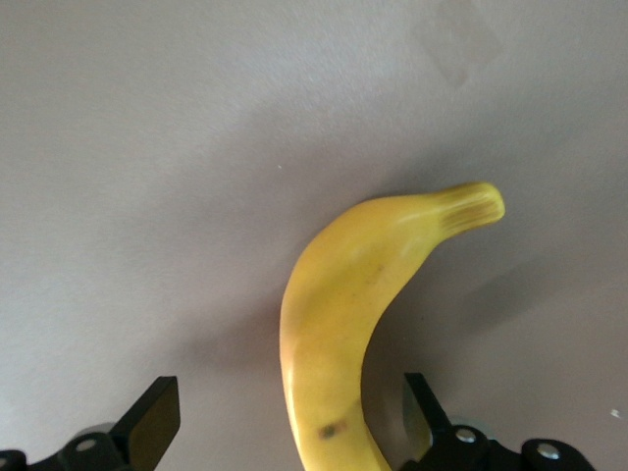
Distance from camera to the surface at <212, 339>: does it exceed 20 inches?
no
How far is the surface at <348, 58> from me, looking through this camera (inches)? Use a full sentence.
In this image, the depth of the surface at <348, 58> is roughly 5.7 inches.
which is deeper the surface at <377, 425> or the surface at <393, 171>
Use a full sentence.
In this photo, of the surface at <377, 425> and the surface at <393, 171>, the more distant one is the surface at <377, 425>.
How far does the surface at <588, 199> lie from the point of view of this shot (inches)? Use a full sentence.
The surface at <588, 199> lies at roughly 6.1 inches from the camera.
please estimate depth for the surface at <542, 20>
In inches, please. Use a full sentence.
From where the picture was taken, the surface at <542, 20> is about 5.5 inches away.
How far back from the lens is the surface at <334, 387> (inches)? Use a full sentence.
From where the picture was taken, the surface at <334, 387> is about 5.5 inches away.
